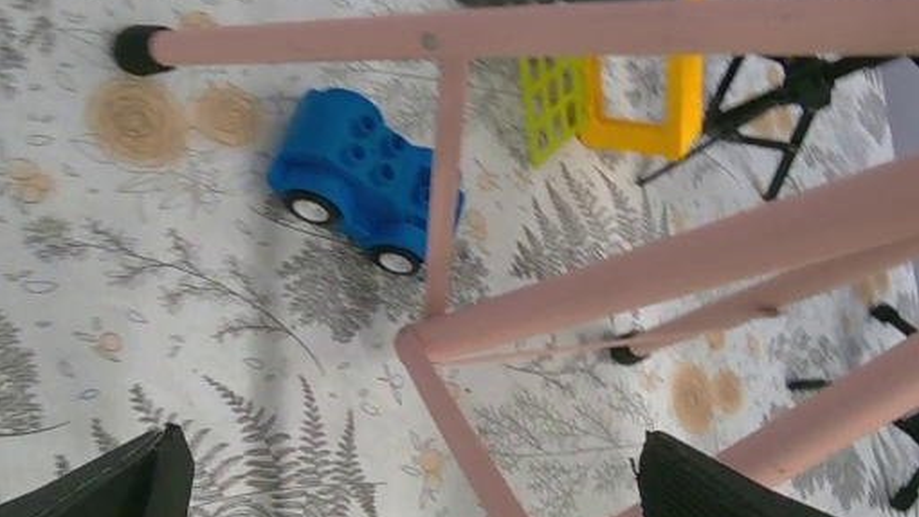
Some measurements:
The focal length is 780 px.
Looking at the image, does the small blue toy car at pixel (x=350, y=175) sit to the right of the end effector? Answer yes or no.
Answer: no
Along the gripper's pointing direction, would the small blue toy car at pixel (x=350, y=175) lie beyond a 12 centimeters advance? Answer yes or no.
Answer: yes
